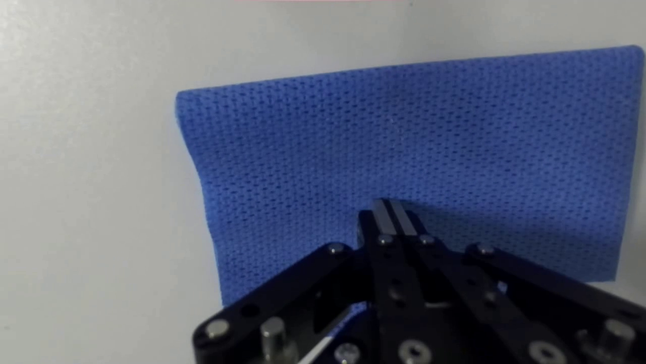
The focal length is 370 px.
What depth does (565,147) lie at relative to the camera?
0.531 ft

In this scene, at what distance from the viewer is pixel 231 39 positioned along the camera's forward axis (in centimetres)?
15.3

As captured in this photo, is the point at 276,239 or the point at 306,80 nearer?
the point at 306,80

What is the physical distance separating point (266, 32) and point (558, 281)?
138 mm

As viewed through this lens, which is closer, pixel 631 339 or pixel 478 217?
pixel 631 339

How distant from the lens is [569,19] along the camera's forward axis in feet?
0.523

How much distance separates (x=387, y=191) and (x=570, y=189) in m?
0.083

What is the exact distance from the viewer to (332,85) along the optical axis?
0.505 ft

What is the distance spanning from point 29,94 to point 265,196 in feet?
0.350

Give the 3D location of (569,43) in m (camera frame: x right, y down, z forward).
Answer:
(0.108, -0.062, 0.163)

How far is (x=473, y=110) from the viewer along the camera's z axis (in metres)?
0.157

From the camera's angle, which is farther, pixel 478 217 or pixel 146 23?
pixel 478 217

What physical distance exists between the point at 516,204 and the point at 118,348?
0.219 meters

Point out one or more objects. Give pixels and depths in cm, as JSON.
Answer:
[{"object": "folded blue cloth", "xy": [303, 147], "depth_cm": 16.3}]

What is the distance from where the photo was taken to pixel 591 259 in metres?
0.180

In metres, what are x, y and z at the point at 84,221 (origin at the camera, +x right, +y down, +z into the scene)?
(-0.113, 0.018, 0.176)

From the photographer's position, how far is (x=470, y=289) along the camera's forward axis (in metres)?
0.098

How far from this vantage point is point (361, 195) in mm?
170
